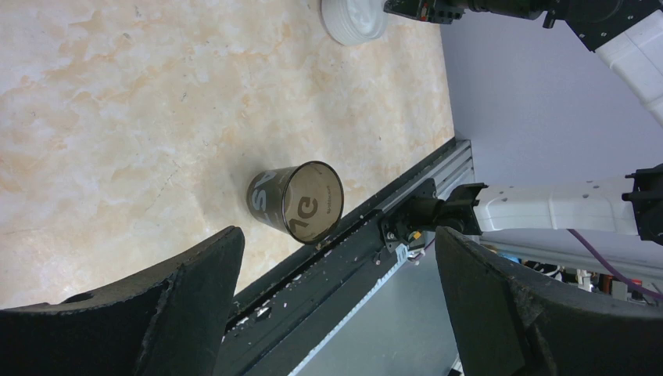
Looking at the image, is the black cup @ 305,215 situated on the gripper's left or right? left
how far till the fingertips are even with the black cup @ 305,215 around 0.161m
